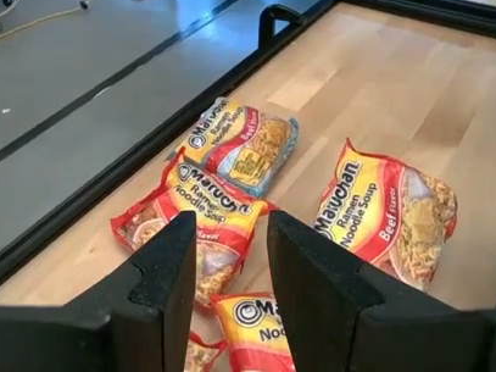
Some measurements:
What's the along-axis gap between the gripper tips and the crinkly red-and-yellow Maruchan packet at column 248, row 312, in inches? 5.9 inches.
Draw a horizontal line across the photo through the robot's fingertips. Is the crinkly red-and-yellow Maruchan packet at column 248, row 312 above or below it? Below.
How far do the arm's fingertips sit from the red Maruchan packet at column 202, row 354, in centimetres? 22.1 centimetres.
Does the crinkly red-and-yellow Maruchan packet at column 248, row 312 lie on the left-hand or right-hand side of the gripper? Right.
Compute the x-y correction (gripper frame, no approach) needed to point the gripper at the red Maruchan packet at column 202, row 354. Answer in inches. Left: 0.2 inches, down: 7.1 inches.
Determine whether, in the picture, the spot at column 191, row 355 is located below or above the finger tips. Below.
